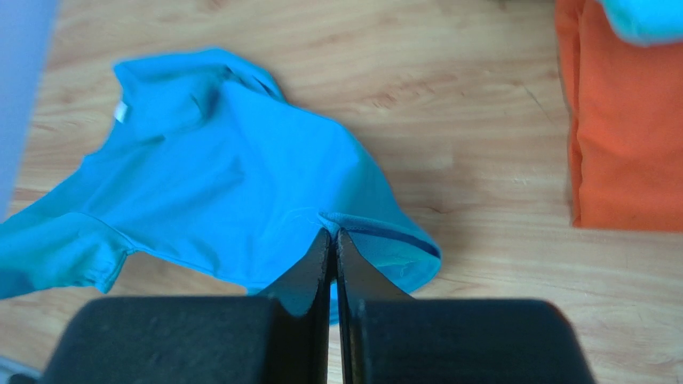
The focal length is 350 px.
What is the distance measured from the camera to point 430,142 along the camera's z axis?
12.66 inches

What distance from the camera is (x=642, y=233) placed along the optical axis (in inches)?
9.66

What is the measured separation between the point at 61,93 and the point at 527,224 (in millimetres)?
762

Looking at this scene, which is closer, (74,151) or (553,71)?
(553,71)

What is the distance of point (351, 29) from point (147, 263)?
38.4cm

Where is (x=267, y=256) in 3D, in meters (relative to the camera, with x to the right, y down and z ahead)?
(-0.072, 0.069, 0.359)

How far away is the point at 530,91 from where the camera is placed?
0.966 ft

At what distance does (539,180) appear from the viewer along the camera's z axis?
0.915 ft

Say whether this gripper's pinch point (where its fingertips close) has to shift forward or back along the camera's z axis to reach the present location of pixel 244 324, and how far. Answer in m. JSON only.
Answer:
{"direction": "back", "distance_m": 0.117}

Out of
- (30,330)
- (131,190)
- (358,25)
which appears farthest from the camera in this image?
(30,330)

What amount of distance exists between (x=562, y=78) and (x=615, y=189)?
0.361 feet

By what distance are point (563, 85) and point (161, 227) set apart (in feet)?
1.42

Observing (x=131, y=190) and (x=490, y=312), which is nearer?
(x=490, y=312)

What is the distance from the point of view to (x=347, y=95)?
0.37 m

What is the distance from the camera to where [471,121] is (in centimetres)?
31.0

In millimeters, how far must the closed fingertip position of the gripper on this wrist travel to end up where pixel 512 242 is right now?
194

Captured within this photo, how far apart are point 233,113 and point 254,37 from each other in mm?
111

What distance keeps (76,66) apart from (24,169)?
8.24 inches

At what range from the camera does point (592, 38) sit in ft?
0.84

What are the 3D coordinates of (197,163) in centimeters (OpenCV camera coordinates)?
(-17.1, -3.4, 41.9)

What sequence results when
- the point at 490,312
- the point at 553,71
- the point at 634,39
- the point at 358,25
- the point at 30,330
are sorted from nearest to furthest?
the point at 490,312
the point at 634,39
the point at 553,71
the point at 358,25
the point at 30,330

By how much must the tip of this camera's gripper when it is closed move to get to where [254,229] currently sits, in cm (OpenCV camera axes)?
(-9.0, 2.5, 22.8)

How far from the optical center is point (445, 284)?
29.3cm

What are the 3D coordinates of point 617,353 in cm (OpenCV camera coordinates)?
(19.6, 11.4, 23.8)

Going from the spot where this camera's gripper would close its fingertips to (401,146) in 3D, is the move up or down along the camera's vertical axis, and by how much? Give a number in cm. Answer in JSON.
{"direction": "up", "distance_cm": 6.0}

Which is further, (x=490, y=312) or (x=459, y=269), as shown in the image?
(x=459, y=269)

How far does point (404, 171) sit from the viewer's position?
0.33m
